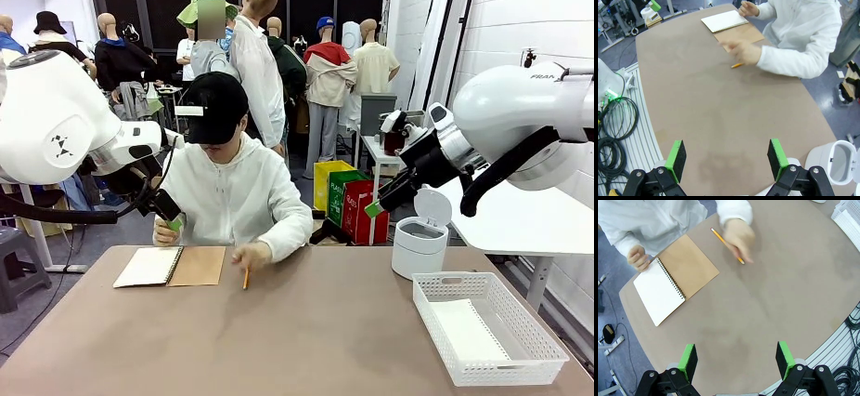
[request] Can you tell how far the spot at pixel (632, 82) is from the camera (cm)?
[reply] 69.1 cm.
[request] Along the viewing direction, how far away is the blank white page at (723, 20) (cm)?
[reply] 68.6 cm.
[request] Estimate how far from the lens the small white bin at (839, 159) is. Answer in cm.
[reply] 38.2 cm.
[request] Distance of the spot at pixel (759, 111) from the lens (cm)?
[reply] 50.9 cm.
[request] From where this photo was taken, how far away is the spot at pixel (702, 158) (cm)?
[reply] 43.9 cm.
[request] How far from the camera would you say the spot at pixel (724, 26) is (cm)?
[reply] 66.9 cm.
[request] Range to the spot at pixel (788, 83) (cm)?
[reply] 56.1 cm.
